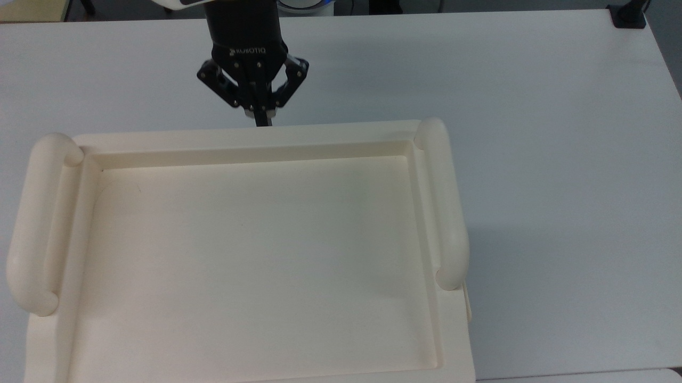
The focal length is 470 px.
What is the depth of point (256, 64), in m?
0.52
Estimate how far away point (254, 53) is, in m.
0.52
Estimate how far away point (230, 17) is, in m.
0.46
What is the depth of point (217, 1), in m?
0.47
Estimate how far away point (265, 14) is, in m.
0.47
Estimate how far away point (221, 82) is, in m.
0.55
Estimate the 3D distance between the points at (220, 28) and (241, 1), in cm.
3.5
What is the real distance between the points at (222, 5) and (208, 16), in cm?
2.2
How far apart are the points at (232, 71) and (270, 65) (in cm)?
4.3
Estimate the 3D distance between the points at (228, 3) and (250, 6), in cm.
3.0
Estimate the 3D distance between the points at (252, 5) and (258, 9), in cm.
0.7
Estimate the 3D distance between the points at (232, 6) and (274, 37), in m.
0.05
